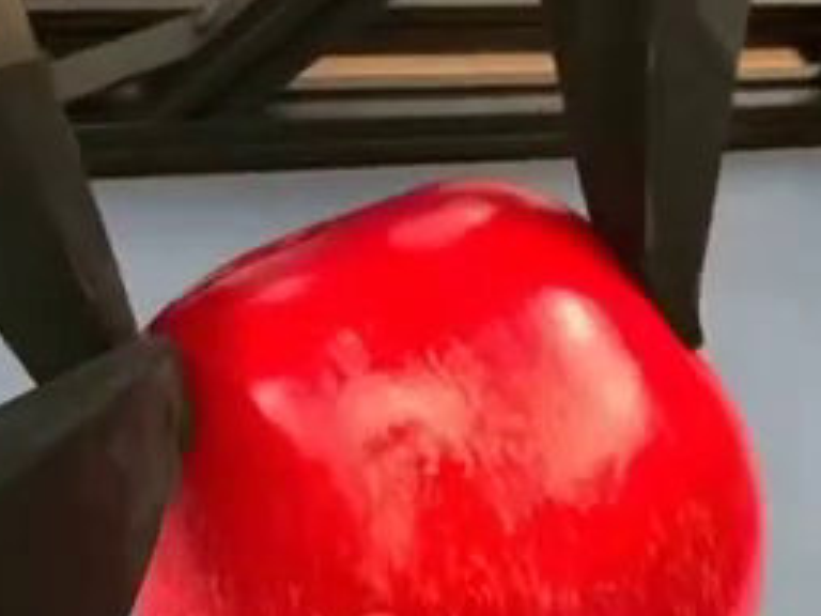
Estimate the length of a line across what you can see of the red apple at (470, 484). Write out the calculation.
True size ~ 5.8 cm
Edges: (181, 484), (755, 484)
Apparent size = 755 - 181 = 574 px
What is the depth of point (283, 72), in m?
0.266
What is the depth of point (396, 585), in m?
0.094
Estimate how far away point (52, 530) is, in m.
0.080
